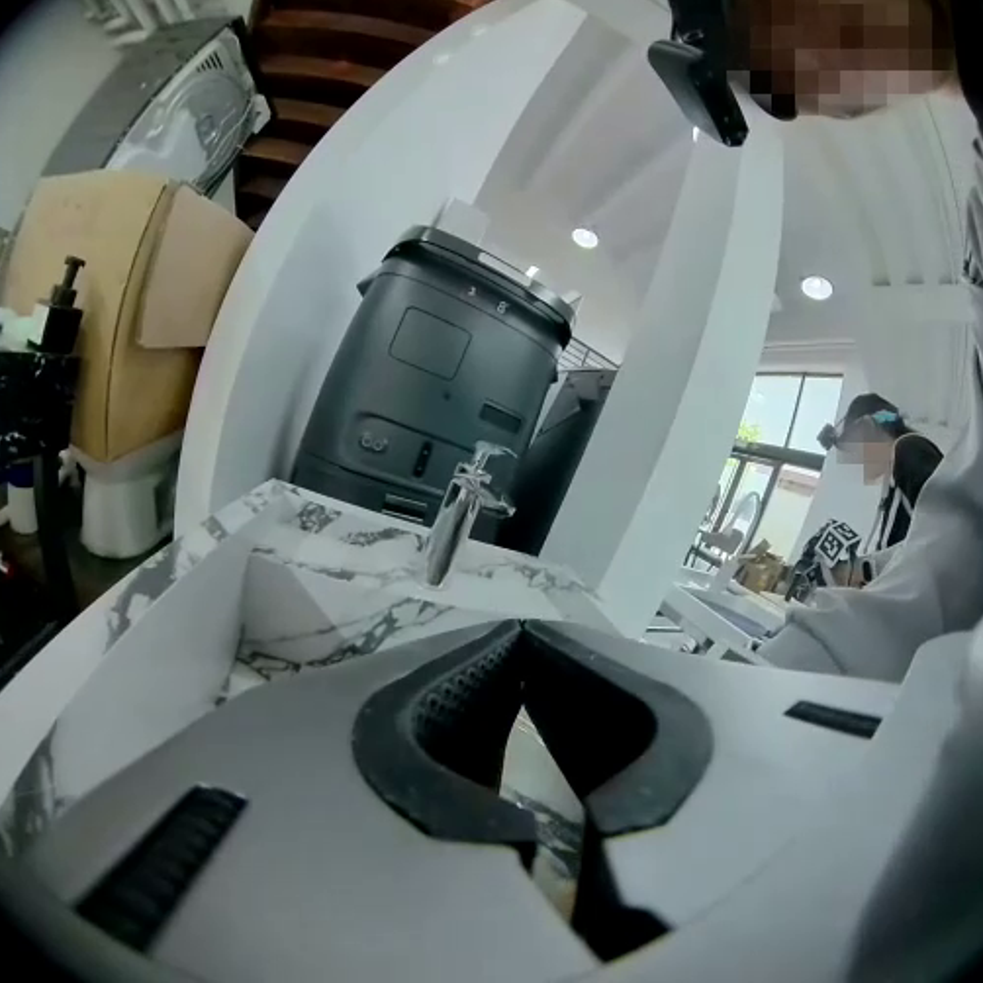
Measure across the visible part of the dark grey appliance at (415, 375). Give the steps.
Actual span ≈ 51.9 cm
Endpoints: (340, 347), (535, 420)
Apparent span = sqrt((535 - 340)^2 + (420 - 347)^2) = 208 px
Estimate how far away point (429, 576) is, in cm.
33.1
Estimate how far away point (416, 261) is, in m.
0.58
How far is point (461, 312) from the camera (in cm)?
63.8
